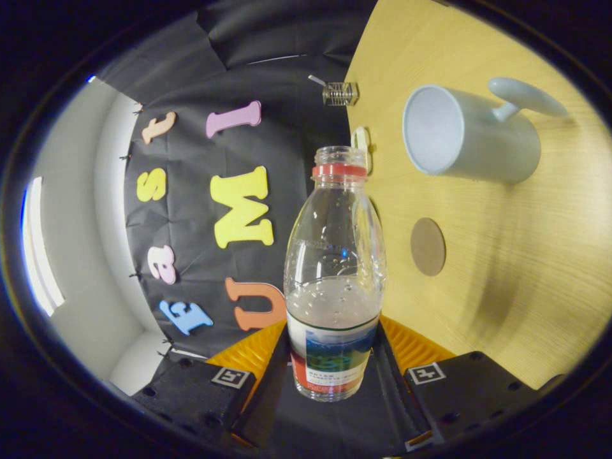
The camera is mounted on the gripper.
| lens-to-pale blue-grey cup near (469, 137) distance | 89 mm |
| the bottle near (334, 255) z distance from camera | 93 mm |
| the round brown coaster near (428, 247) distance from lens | 319 mm |
